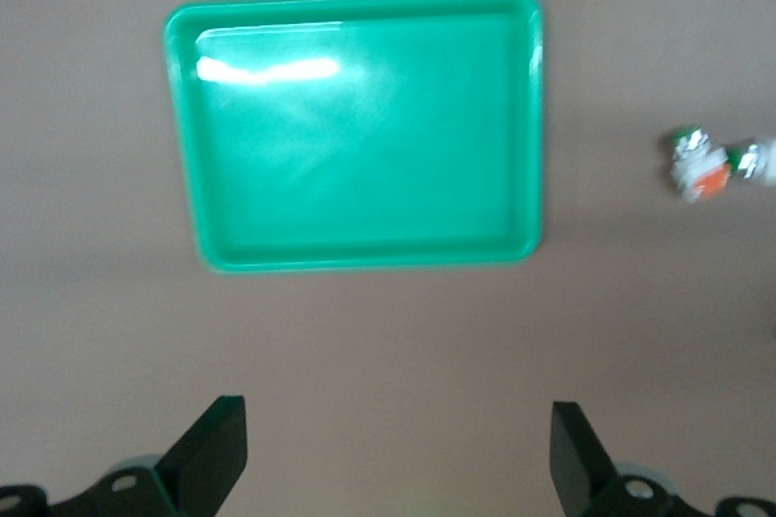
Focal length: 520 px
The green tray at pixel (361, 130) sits 503 mm from the camera.
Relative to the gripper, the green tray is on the left.
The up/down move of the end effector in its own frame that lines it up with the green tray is 134 mm up.
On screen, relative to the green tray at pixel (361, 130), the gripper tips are lower.
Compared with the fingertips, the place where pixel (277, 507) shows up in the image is lower.
